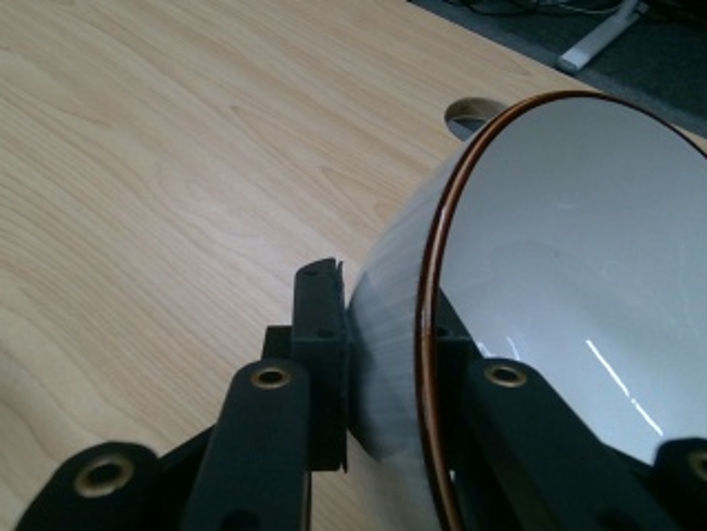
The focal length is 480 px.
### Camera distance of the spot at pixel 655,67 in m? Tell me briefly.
The range from the camera to the spot at pixel 655,67 is 1.408 m.

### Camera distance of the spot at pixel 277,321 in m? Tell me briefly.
The range from the camera to the spot at pixel 277,321 is 0.216 m.

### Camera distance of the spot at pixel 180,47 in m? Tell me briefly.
The range from the camera to the spot at pixel 180,47 is 0.322 m.

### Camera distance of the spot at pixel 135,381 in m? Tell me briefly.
The range from the camera to the spot at pixel 135,381 is 0.194 m.

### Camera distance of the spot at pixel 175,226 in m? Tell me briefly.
The range from the camera to the spot at pixel 175,226 is 0.239 m.

